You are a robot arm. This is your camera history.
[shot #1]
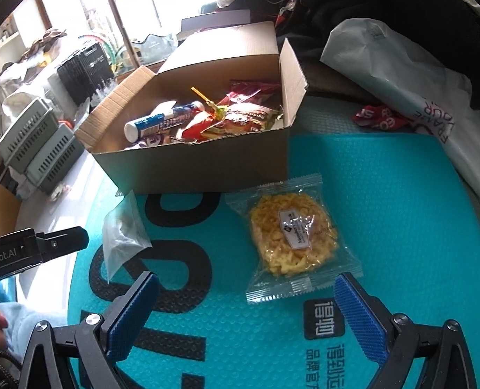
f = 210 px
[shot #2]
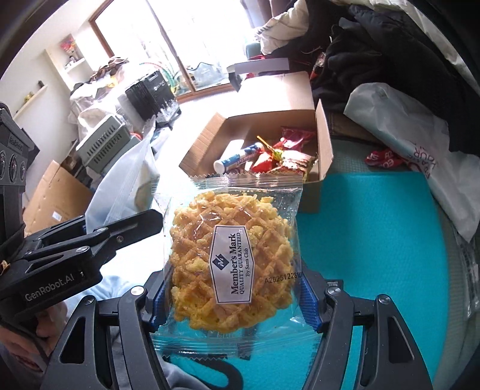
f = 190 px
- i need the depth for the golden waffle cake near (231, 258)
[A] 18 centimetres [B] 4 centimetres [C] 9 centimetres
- C
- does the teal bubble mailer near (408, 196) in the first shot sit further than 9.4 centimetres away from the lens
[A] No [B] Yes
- B
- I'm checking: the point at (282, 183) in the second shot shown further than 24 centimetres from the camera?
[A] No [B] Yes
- A
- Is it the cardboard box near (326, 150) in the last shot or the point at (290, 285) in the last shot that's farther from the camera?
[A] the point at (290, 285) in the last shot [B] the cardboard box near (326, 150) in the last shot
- B
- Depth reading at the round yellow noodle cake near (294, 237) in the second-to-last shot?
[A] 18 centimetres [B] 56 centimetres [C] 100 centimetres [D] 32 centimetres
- A
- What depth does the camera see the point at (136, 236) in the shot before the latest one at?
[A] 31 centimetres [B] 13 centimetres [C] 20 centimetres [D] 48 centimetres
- C
